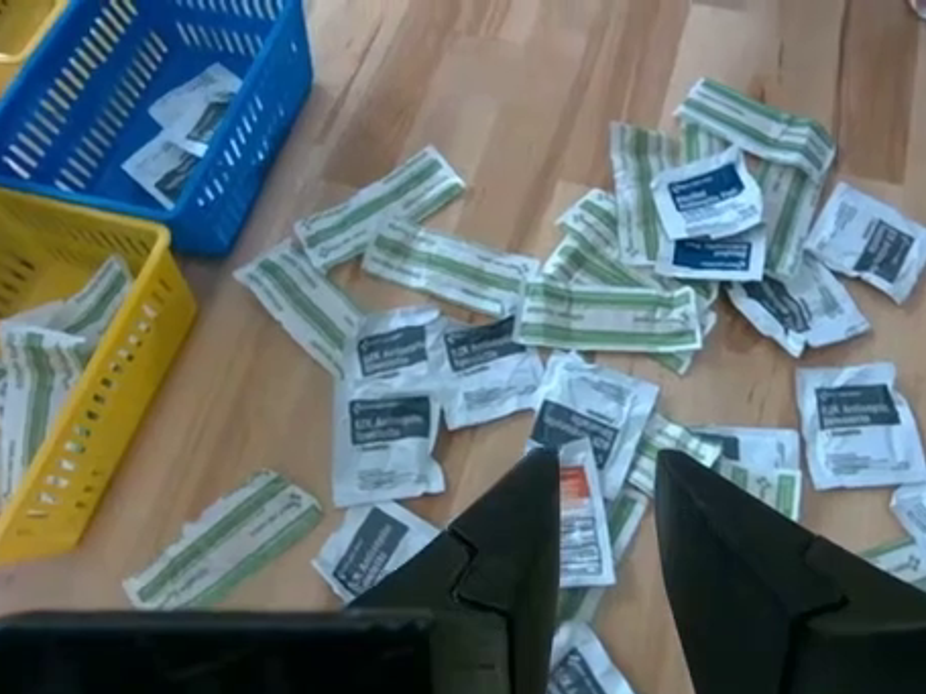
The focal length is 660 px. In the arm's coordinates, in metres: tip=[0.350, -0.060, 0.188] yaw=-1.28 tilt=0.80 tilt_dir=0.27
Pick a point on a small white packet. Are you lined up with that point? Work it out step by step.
Small white packet: pixel (857, 416)
Spot straight below the gripper: (568, 609)
Error right in the picture ≈ 0.132 m
Error up in the picture ≈ 0.081 m
Picture right, in the arm's axes = (cos(yaw), sin(yaw)) = (cos(-1.28), sin(-1.28)) = (0.287, -0.958)
Picture up, in the arm's axes = (-sin(yaw), cos(yaw)) = (0.958, 0.287)
Move = error right × picture right + error up × picture up = 0.132 × (0.287, -0.958) + 0.081 × (0.958, 0.287) = (0.115, -0.103) m
Goal = tip + move = (0.350, -0.060) + (0.115, -0.103) = (0.465, -0.163) m
Distance to move = √(0.115² + (-0.103)²) = 0.154 m
Lined up (within 0.02 m)? 0.154 ≥ 0.02, so no
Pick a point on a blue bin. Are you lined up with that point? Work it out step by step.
Blue bin: pixel (125, 49)
Spot straight below the gripper: (568, 609)
Error right in the picture ≈ -0.238 m
Error up in the picture ≈ 0.284 m
Picture right, in the arm's axes = (cos(yaw), sin(yaw)) = (cos(-1.28), sin(-1.28)) = (0.287, -0.958)
Picture up, in the arm's axes = (-sin(yaw), cos(yaw)) = (0.958, 0.287)
Move = error right × picture right + error up × picture up = -0.238 × (0.287, -0.958) + 0.284 × (0.958, 0.287) = (0.204, 0.310) m
Goal = tip + move = (0.350, -0.060) + (0.204, 0.310) = (0.554, 0.250) m
Distance to move = √(0.204² + 0.310²) = 0.371 m
Lined up (within 0.02 m)? 0.371 ≥ 0.02, so no
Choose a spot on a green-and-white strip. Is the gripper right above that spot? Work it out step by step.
Green-and-white strip: pixel (261, 519)
Spot straight below the gripper: (568, 609)
Error right in the picture ≈ -0.133 m
Error up in the picture ≈ 0.038 m
Picture right, in the arm's axes = (cos(yaw), sin(yaw)) = (cos(-1.28), sin(-1.28)) = (0.287, -0.958)
Picture up, in the arm's axes = (-sin(yaw), cos(yaw)) = (0.958, 0.287)
Move = error right × picture right + error up × picture up = -0.133 × (0.287, -0.958) + 0.038 × (0.958, 0.287) = (-0.002, 0.138) m
Goal = tip + move = (0.350, -0.060) + (-0.002, 0.138) = (0.348, 0.078) m
Distance to move = √((-0.002)² + 0.138²) = 0.138 m
Lined up (within 0.02 m)? 0.138 ≥ 0.02, so no
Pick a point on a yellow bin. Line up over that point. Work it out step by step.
Yellow bin: pixel (3, 251)
Spot straight below the gripper: (568, 609)
Error right in the picture ≈ -0.271 m
Error up in the picture ≈ 0.162 m
Picture right, in the arm's axes = (cos(yaw), sin(yaw)) = (cos(-1.28), sin(-1.28)) = (0.287, -0.958)
Picture up, in the arm's axes = (-sin(yaw), cos(yaw)) = (0.958, 0.287)
Move = error right × picture right + error up × picture up = -0.271 × (0.287, -0.958) + 0.162 × (0.958, 0.287) = (0.077, 0.306) m
Goal = tip + move = (0.350, -0.060) + (0.077, 0.306) = (0.427, 0.246) m
Distance to move = √(0.077² + 0.306²) = 0.316 m
Lined up already (within 0.02 m)? 0.316 ≥ 0.02, so no
